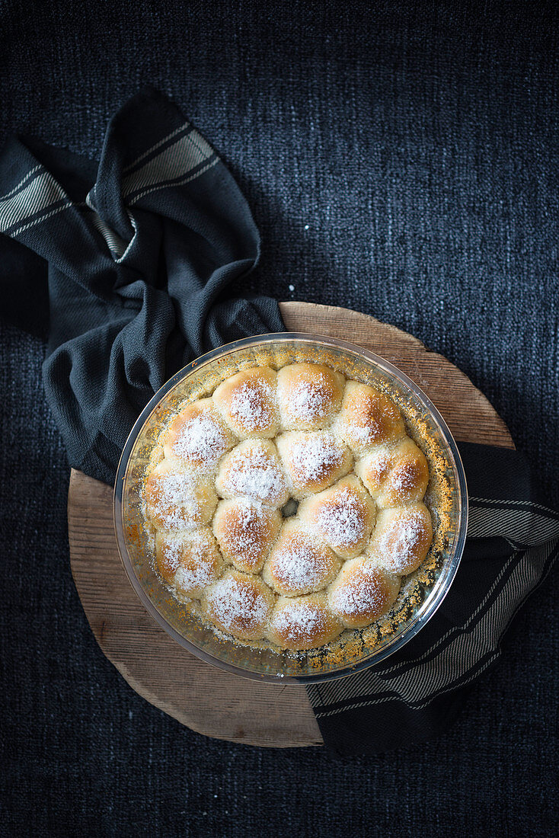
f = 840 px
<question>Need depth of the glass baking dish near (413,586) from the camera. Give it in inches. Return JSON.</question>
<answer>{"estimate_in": 26.2}</answer>
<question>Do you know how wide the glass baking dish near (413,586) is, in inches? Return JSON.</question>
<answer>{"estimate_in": 11.0}</answer>
